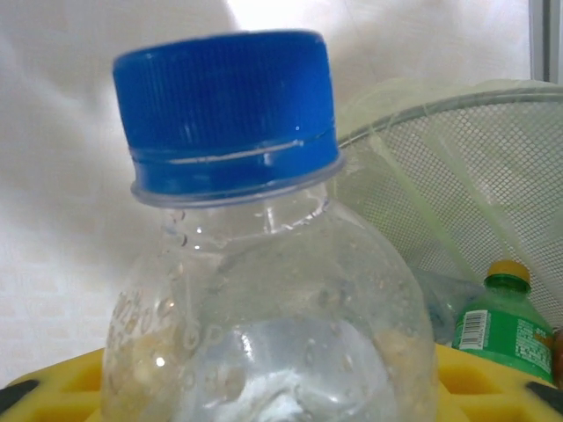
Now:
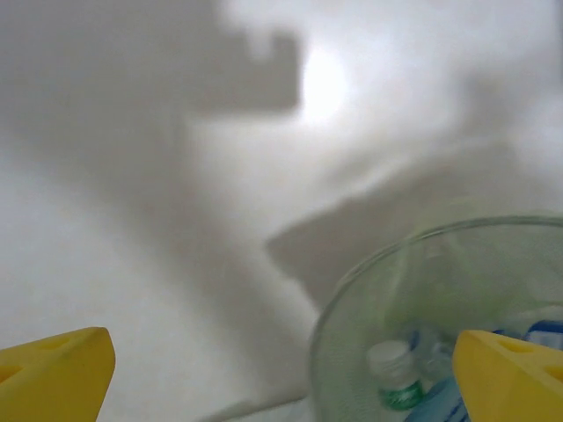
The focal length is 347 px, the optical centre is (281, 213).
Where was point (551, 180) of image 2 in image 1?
[499, 42]
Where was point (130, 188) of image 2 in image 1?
out of view
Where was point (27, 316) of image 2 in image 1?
out of view
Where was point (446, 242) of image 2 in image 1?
[371, 148]
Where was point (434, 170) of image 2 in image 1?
[350, 49]
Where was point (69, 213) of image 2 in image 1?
out of view
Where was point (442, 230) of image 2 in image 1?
[363, 133]
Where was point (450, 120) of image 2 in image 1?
out of view
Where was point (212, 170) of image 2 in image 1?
[22, 95]
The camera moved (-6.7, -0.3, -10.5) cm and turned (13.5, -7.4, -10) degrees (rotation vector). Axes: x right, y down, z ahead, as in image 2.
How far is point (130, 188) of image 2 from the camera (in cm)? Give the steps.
Same point in image 1: out of view, so can't triangulate
Depth by eye ~ 41.3 cm
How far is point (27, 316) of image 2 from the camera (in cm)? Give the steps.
Same point in image 1: out of view, so can't triangulate
Depth by eye ~ 50.2 cm
